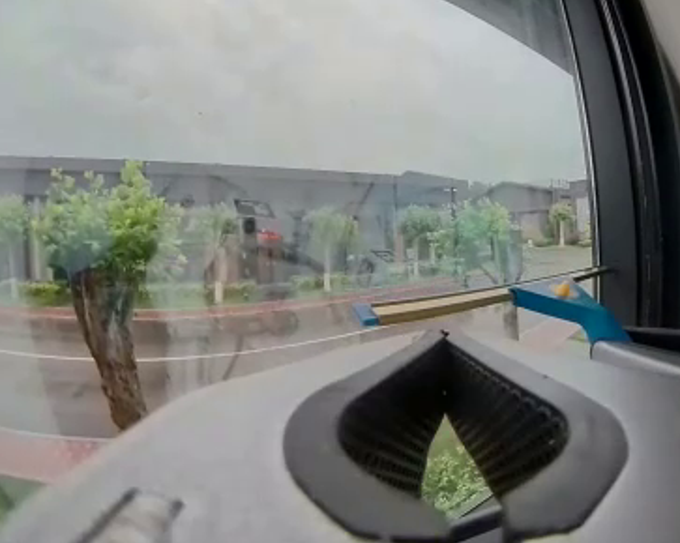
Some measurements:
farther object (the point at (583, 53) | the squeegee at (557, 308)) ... The point at (583, 53)
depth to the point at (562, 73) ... 24 cm
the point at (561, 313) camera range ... 18 cm
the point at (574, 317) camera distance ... 17 cm
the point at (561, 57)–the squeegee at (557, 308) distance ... 36 cm
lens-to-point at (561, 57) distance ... 24 cm
